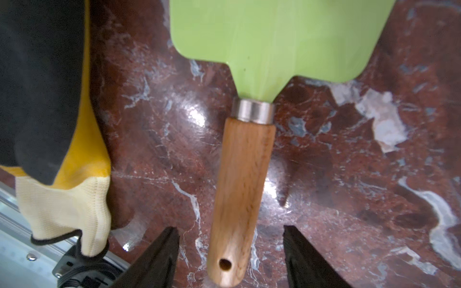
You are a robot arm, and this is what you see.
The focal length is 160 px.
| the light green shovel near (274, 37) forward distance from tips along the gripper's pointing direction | 9 mm |
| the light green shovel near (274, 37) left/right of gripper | Right |
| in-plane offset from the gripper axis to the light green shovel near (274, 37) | Right: 17 mm, up: 94 mm |
